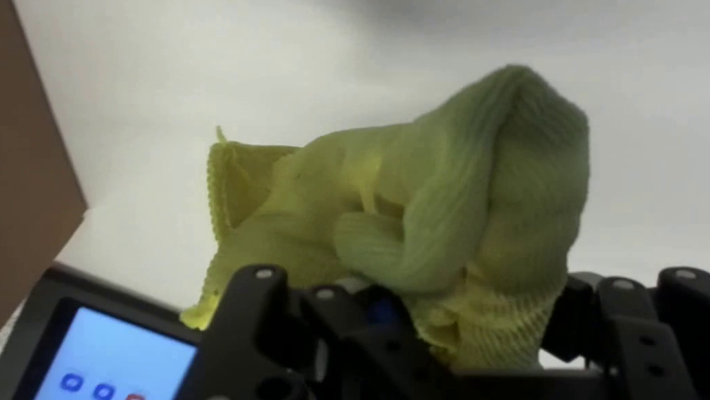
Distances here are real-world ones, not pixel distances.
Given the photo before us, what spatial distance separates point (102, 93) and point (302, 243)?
291 mm

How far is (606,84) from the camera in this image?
13.70 inches

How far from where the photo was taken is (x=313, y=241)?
0.529 feet

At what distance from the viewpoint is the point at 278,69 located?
35.7 centimetres

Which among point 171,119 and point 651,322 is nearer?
point 651,322

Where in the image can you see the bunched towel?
(445, 193)

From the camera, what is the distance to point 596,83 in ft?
1.141

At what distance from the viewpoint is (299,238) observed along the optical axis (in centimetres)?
16.1

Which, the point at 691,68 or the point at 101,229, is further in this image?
the point at 101,229

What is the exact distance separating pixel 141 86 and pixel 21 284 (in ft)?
0.546

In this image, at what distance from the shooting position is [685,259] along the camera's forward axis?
1.458 feet

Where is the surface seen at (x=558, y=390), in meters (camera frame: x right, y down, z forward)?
(0.037, 0.035, 0.091)

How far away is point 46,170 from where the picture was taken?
0.391 meters

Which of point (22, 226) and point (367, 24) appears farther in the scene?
point (22, 226)

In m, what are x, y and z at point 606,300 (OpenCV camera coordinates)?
(0.059, 0.023, 0.116)

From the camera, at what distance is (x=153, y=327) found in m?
0.500

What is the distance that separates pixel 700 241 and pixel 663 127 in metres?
0.134

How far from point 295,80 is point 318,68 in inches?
0.78
